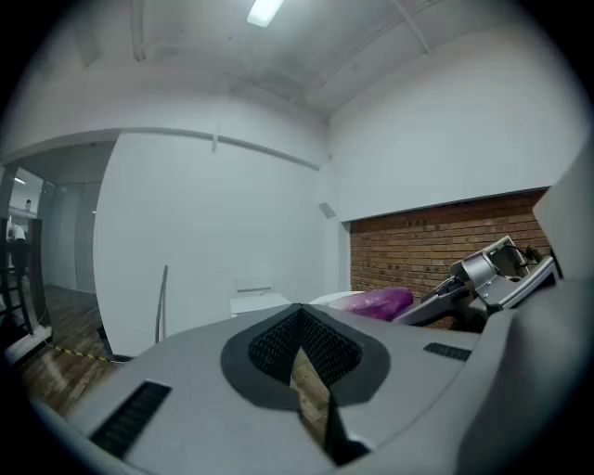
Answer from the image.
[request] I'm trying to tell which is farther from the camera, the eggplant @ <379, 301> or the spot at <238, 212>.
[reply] That would be the spot at <238, 212>.
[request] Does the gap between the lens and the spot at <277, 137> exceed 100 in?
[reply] no
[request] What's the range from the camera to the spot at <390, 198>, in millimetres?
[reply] Looks like 1113 mm.
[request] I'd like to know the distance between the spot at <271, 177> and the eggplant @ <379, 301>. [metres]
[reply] Somewhere around 1.424 m.
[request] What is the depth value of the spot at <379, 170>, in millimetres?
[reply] I'd say 1185 mm.
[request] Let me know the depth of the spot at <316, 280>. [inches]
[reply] It's about 61.4 in away.
